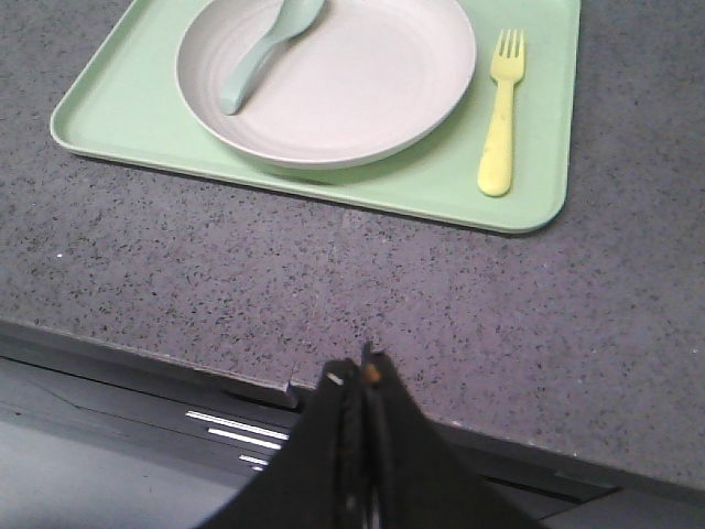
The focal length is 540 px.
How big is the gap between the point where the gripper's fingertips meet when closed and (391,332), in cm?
20.7

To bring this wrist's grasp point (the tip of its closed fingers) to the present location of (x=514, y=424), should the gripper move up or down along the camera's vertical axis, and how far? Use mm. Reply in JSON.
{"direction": "down", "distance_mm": 60}

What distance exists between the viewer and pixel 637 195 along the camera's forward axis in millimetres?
362

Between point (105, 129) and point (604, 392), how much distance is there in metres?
0.39

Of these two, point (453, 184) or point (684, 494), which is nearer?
point (684, 494)

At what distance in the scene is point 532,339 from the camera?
1.033 ft

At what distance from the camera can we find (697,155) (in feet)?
1.23

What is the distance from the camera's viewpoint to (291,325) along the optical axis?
0.33 metres

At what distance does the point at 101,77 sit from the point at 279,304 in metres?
0.26

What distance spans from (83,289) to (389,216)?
8.00 inches

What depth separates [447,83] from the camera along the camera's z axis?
413 millimetres

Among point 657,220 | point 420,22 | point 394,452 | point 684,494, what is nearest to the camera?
point 394,452

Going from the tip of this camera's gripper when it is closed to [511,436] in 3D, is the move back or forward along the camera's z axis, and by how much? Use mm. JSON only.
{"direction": "forward", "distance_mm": 171}

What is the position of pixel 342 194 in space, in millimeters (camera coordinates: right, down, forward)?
(-5, -39, 366)

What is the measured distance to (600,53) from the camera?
43.2 cm

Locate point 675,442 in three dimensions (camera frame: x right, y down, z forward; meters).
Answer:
(0.169, 0.098, 0.282)

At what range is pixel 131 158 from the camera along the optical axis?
1.289 ft

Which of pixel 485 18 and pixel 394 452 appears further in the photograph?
pixel 485 18

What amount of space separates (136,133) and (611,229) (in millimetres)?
343

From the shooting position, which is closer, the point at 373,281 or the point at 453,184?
the point at 373,281

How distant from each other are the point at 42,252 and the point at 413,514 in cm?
37.1

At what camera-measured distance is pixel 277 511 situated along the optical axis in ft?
0.21

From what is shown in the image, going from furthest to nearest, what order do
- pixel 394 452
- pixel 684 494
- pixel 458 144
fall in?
pixel 458 144 > pixel 684 494 > pixel 394 452

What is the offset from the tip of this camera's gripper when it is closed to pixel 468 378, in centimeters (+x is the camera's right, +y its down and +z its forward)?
(6.4, 3.9, 18.9)

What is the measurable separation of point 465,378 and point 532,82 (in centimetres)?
24.3

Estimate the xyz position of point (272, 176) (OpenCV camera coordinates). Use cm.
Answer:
(-5.4, -5.3, 38.1)

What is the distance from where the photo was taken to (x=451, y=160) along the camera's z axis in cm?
38.4
